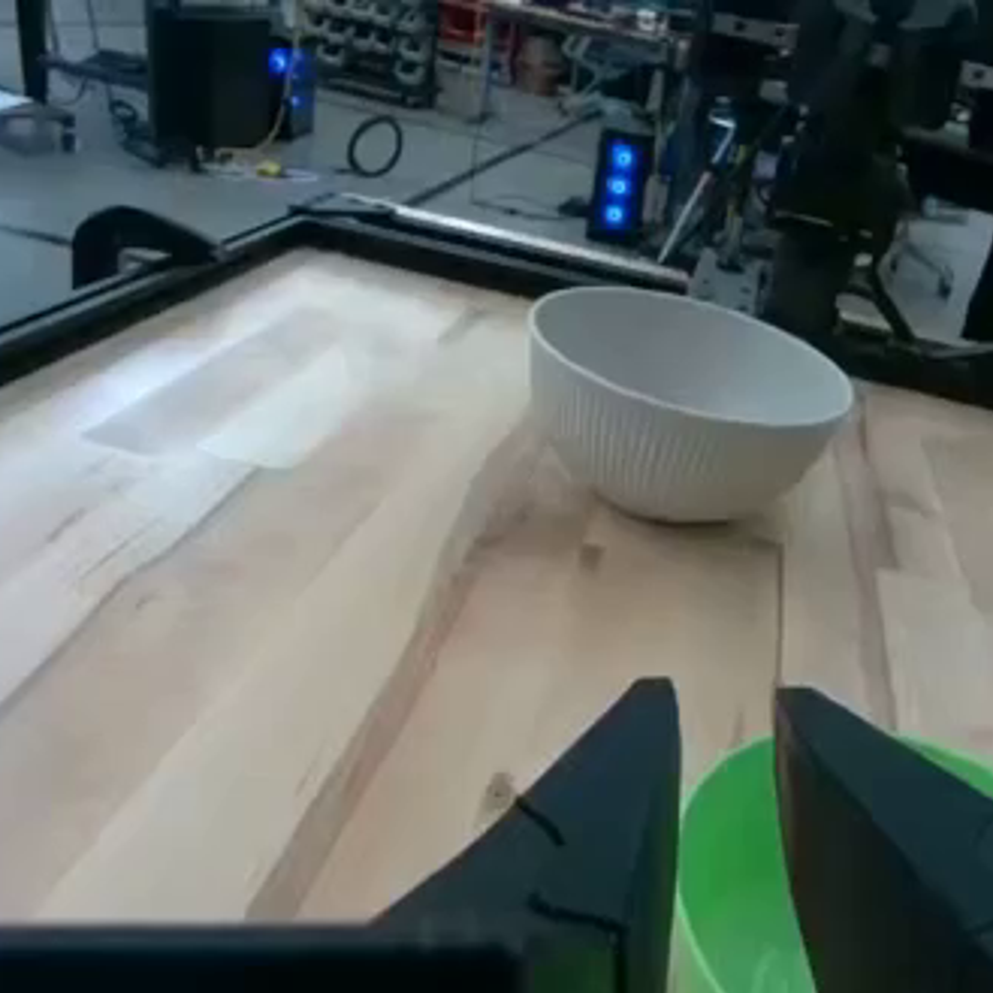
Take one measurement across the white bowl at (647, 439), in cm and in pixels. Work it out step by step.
Actual size ~ 12.4 cm
Edges: (533, 372), (821, 449)
Size in the image = sqrt((821 - 533)**2 + (449 - 372)**2) = 298 px
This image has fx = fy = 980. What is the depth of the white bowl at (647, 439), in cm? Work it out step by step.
Depth = focal length * actual size / size in the image = 980 * 12.4 / 298 = 40.8 cm
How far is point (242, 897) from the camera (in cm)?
24.0
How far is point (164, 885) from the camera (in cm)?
23.8
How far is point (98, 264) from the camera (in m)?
0.571
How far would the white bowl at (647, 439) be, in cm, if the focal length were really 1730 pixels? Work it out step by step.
Depth = focal length * actual size / size in the image = 1730 * 12.4 / 298 = 72.0 cm
